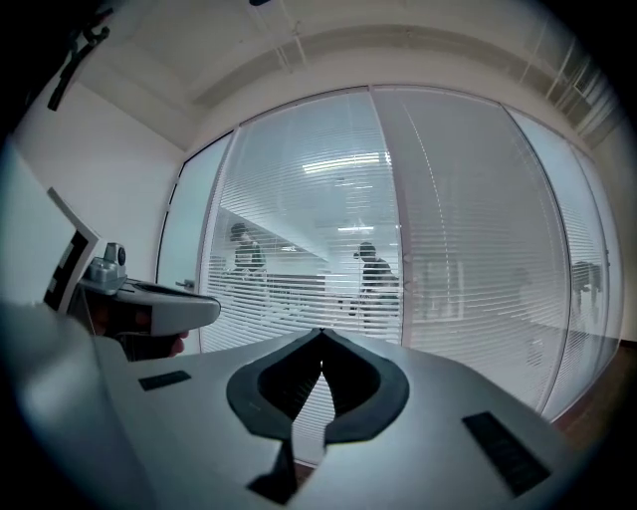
The image puts the spot at pixel x=251, y=126 at a depth of 0.94 metres.
Going straight from the spot at pixel x=384, y=307 to the spot at pixel x=179, y=254 covers 1.41 metres.
The distance between the lens and the spot at pixel x=179, y=254 is 0.93 metres.
Seen from the camera, the spot at pixel x=304, y=152 lies at a depth of 0.70 metres.
Of the spot at pixel x=225, y=260 and the spot at pixel x=384, y=307, the more distant from the viewpoint is the spot at pixel x=225, y=260.
The distance between the lens and the spot at pixel x=237, y=193 is 0.80 metres.
The distance between the lens and the spot at pixel x=200, y=145 is 1.19 metres.
